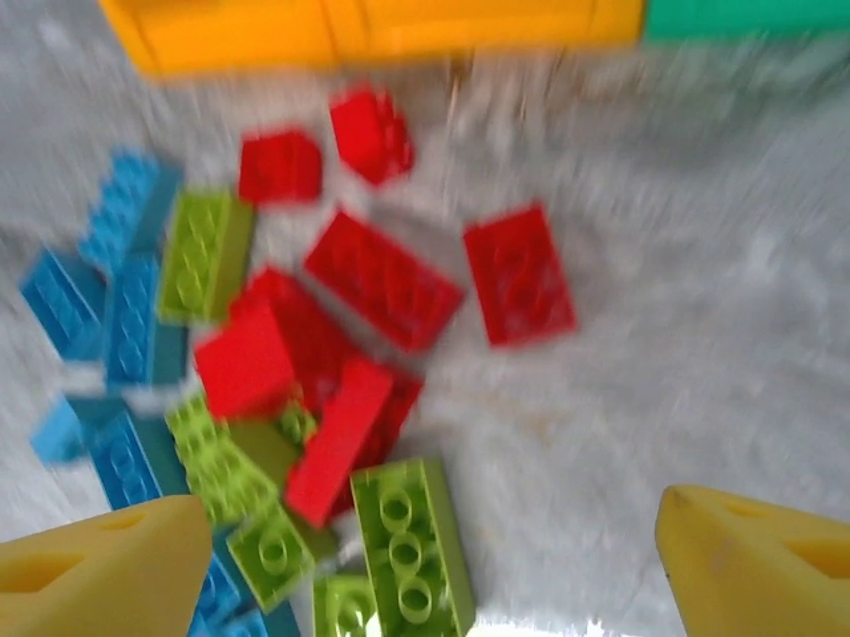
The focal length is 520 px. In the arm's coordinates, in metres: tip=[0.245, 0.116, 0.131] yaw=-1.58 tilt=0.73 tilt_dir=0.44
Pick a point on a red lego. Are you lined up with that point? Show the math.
Red lego: pixel (521, 284)
Going straight down, the gripper lands at: (543, 466)
Error right in the picture ≈ -0.001 m
Error up in the picture ≈ 0.067 m
Picture right, in the arm's axes = (cos(yaw), sin(yaw)) = (cos(-1.58), sin(-1.58)) = (-0.009, -1.000)
Picture up, in the arm's axes = (-sin(yaw), cos(yaw)) = (1.000, -0.009)
Move = error right * picture right + error up * picture up = -0.001 * (-0.009, -1.000) + 0.067 * (1.000, -0.009) = (0.067, 0.000) m
New position = tip + move = (0.245, 0.116) + (0.067, 0.000) = (0.312, 0.116) m
Distance to move = sqrt(0.067^2 + 0.000^2) = 0.067 m
Lined up (within 0.02 m)? 0.067 >= 0.02, so no
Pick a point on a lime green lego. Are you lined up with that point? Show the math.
Lime green lego: pixel (205, 262)
Going straight down, the gripper lands at: (543, 466)
Error right in the picture ≈ -0.148 m
Error up in the picture ≈ 0.095 m
Picture right, in the arm's axes = (cos(yaw), sin(yaw)) = (cos(-1.58), sin(-1.58)) = (-0.009, -1.000)
Picture up, in the arm's axes = (-sin(yaw), cos(yaw)) = (1.000, -0.009)
Move = error right * picture right + error up * picture up = -0.148 * (-0.009, -1.000) + 0.095 * (1.000, -0.009) = (0.096, 0.147) m
New position = tip + move = (0.245, 0.116) + (0.096, 0.147) = (0.341, 0.263) m
Distance to move = sqrt(0.096^2 + 0.147^2) = 0.176 m
Lined up (within 0.02 m)? 0.176 >= 0.02, so no
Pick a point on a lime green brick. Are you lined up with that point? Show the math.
Lime green brick: pixel (275, 550)
Going straight down, the gripper lands at: (543, 466)
Error right in the picture ≈ -0.111 m
Error up in the picture ≈ -0.034 m
Picture right, in the arm's axes = (cos(yaw), sin(yaw)) = (cos(-1.58), sin(-1.58)) = (-0.009, -1.000)
Picture up, in the arm's axes = (-sin(yaw), cos(yaw)) = (1.000, -0.009)
Move = error right * picture right + error up * picture up = -0.111 * (-0.009, -1.000) + (-0.034) * (1.000, -0.009) = (-0.033, 0.111) m
New position = tip + move = (0.245, 0.116) + (-0.033, 0.111) = (0.212, 0.227) m
Distance to move = sqrt((-0.033)^2 + 0.111^2) = 0.116 m
Lined up (within 0.02 m)? 0.116 >= 0.02, so no
